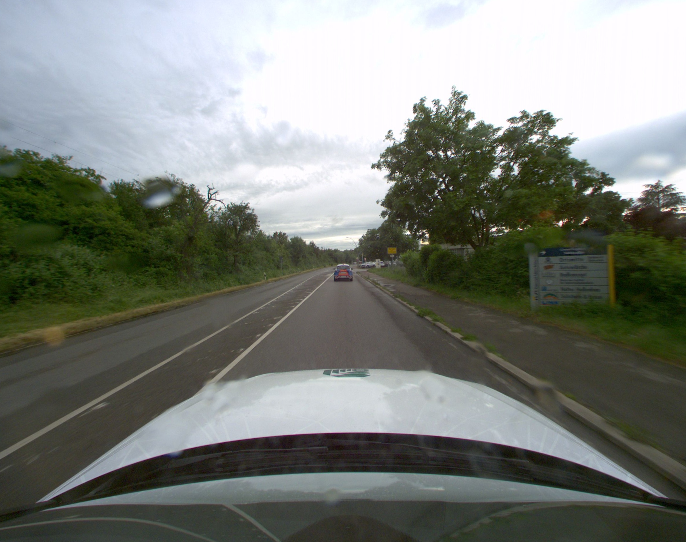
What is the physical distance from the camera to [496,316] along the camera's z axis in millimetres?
7218

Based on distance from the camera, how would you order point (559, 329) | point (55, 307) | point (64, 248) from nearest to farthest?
point (559, 329), point (55, 307), point (64, 248)

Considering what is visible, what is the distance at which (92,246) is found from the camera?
580 inches

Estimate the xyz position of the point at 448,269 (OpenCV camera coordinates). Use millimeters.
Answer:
(5890, -67, 15592)

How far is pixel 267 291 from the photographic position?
17.8m

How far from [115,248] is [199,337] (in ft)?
44.1

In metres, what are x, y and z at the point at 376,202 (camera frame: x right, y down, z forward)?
(1.81, -3.70, 15.22)

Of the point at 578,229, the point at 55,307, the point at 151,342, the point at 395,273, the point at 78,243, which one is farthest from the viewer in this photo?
the point at 578,229

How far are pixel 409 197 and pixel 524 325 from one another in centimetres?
980

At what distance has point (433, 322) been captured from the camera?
710 centimetres

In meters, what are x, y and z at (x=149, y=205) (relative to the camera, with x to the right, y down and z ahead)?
(-16.58, -5.52, 23.73)

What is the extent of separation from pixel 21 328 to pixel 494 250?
1519 centimetres

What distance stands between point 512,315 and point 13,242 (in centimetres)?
1680

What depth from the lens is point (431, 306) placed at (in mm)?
9580

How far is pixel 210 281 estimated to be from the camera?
23.6 metres

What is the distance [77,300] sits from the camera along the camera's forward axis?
35.8 feet

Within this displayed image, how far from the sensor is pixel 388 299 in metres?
12.0

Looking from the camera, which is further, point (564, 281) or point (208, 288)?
point (208, 288)

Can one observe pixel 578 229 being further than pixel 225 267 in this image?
Yes

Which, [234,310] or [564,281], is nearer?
[564,281]

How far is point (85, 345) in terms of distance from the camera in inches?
250

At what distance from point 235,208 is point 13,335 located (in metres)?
21.9

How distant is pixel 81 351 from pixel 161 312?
547 centimetres
